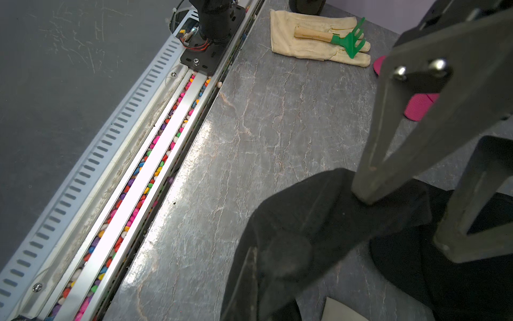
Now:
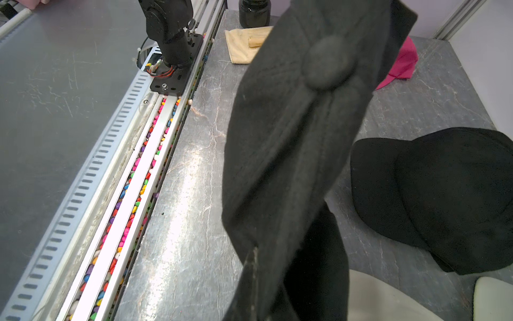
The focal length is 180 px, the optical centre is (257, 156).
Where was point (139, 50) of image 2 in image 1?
[175, 10]
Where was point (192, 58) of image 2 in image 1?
[231, 35]
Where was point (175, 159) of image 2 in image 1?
[195, 147]
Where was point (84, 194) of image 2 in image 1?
[98, 162]
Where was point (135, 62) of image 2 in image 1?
[168, 25]
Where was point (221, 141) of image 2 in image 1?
[246, 139]
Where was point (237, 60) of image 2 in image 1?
[278, 49]
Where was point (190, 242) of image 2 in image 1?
[198, 240]
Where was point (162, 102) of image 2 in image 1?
[190, 79]
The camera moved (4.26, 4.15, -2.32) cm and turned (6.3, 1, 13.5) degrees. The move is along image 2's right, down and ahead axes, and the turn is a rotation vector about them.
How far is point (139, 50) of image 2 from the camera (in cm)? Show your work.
In image 1: (175, 10)
Lens distortion: small, but non-square pixels can throw off triangulation
Estimated depth ≈ 44.3 cm
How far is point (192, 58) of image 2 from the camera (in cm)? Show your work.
In image 1: (231, 35)
Lens distortion: small, but non-square pixels can throw off triangulation
Estimated depth ≈ 44.4 cm
